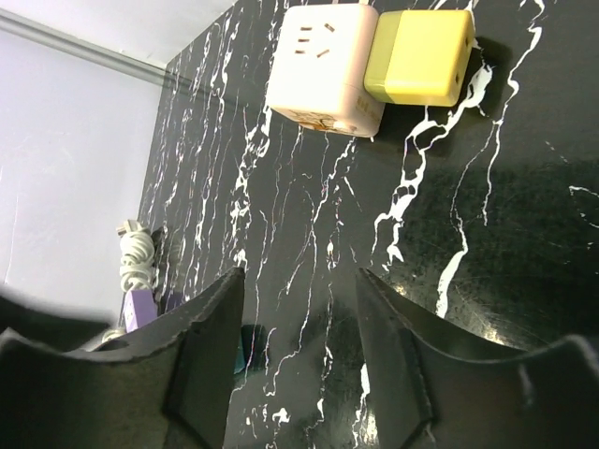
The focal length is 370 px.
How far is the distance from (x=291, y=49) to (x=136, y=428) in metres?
0.20

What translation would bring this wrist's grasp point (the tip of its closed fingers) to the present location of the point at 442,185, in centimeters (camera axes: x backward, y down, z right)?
(-4.1, -4.2, 7.4)

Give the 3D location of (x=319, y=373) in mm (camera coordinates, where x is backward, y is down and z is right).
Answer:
(-245, 97, 11)

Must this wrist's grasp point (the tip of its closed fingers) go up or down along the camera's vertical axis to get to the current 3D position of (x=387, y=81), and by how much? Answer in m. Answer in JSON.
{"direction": "up", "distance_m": 0.093}

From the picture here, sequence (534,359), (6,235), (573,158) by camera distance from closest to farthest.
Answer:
(534,359) → (573,158) → (6,235)

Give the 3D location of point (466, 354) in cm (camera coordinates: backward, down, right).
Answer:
(-6.3, 2.2, 2.8)

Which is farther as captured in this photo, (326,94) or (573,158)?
(326,94)

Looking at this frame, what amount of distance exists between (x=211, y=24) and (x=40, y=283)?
0.62m

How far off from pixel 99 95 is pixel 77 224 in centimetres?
27.7

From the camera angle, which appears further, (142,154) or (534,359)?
(142,154)

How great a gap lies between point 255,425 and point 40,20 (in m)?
0.79

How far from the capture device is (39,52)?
70.0cm

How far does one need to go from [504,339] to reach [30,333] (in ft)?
1.17

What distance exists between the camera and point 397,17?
0.599 ft

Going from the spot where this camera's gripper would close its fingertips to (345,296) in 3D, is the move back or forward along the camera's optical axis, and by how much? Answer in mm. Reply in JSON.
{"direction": "forward", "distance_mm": 87}

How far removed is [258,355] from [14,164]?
0.69m

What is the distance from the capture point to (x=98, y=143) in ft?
2.54

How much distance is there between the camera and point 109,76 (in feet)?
2.52

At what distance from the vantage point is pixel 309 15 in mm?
199

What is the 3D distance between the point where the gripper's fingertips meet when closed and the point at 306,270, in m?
0.13

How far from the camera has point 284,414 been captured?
0.27 m

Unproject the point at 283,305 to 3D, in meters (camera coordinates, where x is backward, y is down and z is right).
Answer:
(-0.293, 0.061, -0.016)

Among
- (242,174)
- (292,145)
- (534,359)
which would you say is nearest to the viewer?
(534,359)

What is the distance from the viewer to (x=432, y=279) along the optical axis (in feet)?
0.61

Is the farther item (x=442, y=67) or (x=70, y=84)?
(x=70, y=84)

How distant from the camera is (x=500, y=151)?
168mm

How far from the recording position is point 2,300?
30.9 centimetres
